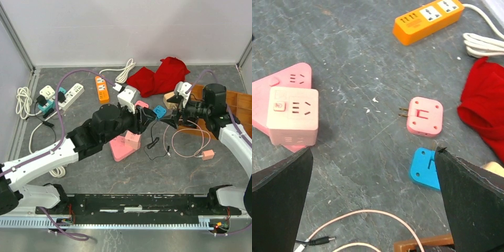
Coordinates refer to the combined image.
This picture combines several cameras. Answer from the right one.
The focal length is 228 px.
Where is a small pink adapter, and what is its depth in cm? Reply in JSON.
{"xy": [424, 117], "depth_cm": 37.8}
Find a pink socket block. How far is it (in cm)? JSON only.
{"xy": [293, 116], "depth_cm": 27.6}
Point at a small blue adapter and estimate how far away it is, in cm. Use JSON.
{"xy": [423, 169], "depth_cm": 34.2}
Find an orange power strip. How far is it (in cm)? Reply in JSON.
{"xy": [428, 16], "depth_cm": 45.4}
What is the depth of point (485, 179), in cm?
9.0
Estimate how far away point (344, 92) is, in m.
0.400
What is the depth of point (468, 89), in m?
0.421
